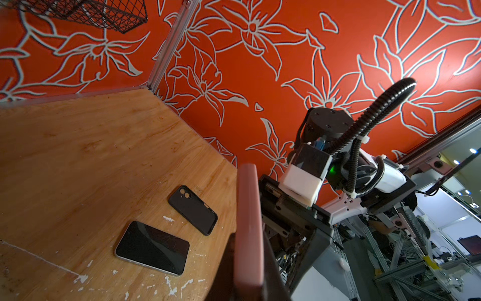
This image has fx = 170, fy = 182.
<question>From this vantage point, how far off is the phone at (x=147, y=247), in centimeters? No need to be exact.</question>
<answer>37 centimeters, roughly.</answer>
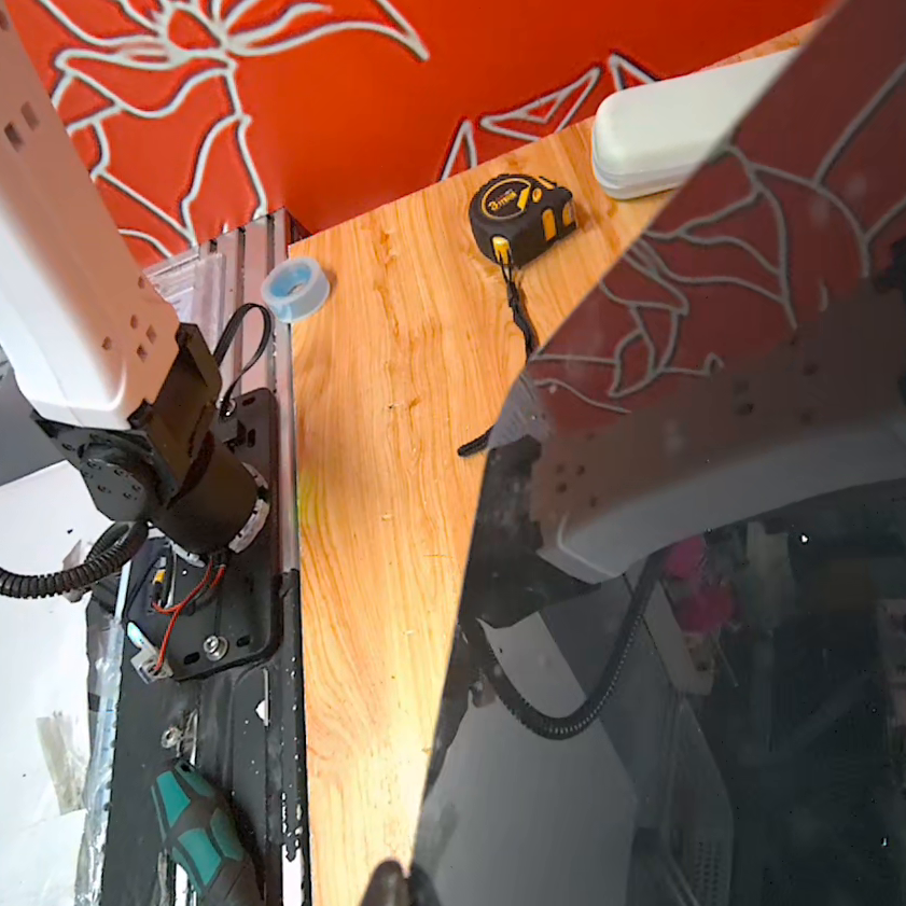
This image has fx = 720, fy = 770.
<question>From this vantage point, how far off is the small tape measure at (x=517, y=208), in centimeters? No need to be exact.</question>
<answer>51 centimeters, roughly.</answer>
